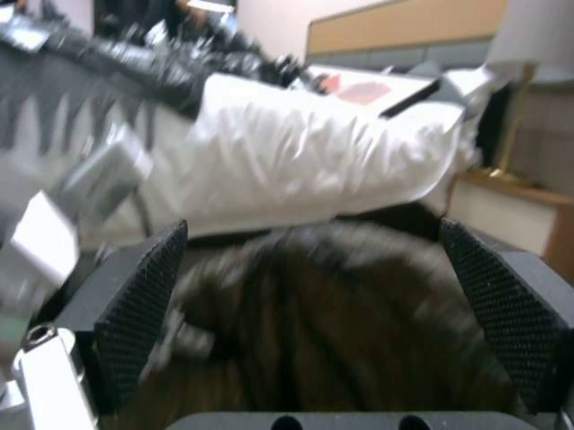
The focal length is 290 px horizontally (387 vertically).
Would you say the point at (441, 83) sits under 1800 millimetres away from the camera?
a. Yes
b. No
a.
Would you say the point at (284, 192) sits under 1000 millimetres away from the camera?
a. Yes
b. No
a.
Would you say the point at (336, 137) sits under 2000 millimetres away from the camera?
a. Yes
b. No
a.
